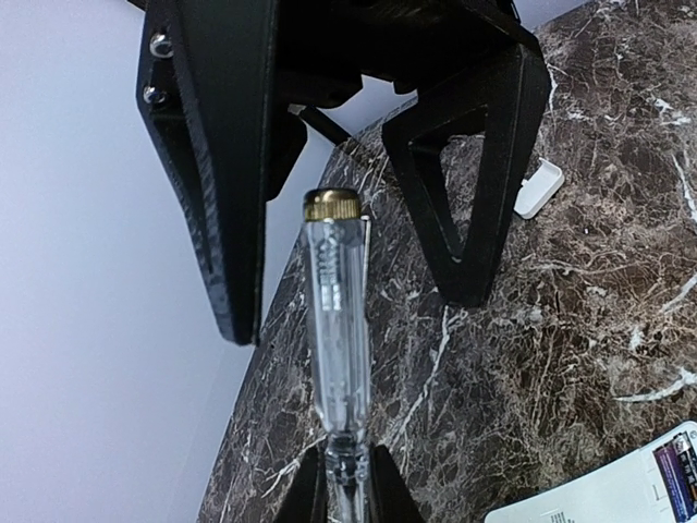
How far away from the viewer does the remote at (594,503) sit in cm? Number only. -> 13.7
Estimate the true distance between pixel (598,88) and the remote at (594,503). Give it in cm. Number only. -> 35.3
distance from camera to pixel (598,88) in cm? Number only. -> 28.1
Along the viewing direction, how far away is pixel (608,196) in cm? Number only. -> 23.5
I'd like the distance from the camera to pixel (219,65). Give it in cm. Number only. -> 5.0
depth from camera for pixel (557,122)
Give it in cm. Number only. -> 31.1
